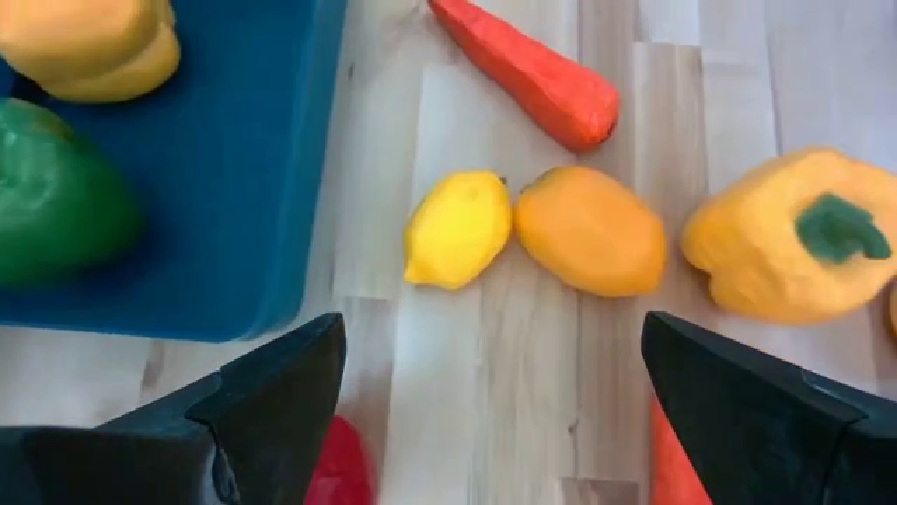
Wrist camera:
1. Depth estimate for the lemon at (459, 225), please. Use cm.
The z-distance from the camera to the lemon at (459, 225) is 21.4 cm.
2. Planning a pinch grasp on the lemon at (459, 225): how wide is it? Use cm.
In reality, the lemon at (459, 225) is 5.0 cm wide.
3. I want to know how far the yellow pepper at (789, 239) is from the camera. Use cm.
From the viewpoint of this photo, the yellow pepper at (789, 239) is 18.6 cm away.
